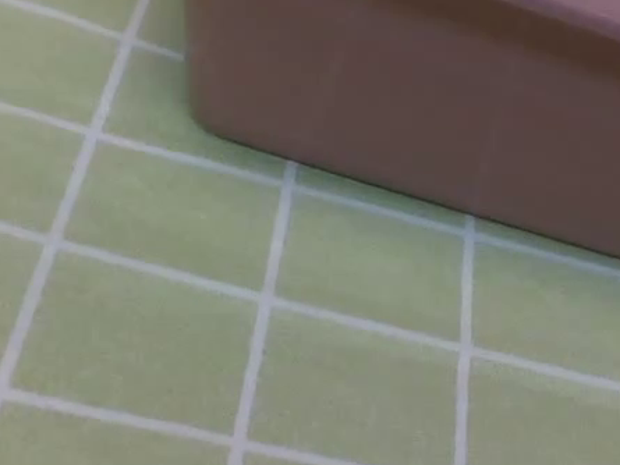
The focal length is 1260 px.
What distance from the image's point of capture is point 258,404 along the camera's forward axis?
258 millimetres

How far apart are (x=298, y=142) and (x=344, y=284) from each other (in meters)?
0.037

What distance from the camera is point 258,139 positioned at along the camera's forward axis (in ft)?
0.994

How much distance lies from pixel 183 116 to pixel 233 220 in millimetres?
35

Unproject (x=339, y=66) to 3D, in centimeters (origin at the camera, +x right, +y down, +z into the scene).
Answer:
(0.6, -3.6, 27.2)

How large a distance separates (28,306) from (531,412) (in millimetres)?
110

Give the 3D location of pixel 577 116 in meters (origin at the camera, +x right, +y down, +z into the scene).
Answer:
(0.058, -0.025, 0.271)

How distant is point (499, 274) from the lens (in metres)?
0.304

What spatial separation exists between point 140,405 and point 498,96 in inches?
3.92

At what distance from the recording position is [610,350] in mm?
297

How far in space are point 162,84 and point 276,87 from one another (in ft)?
0.150

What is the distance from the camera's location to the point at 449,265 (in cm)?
30.1

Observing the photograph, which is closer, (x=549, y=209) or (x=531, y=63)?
(x=531, y=63)

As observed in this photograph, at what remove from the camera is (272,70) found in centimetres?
27.9

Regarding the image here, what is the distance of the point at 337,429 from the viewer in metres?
0.259

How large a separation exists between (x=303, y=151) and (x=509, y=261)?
0.058 meters

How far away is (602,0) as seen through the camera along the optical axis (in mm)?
234

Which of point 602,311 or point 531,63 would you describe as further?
point 602,311

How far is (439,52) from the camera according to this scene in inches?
10.29

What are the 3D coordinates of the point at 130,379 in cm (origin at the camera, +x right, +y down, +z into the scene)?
(-3.6, 2.9, 25.4)
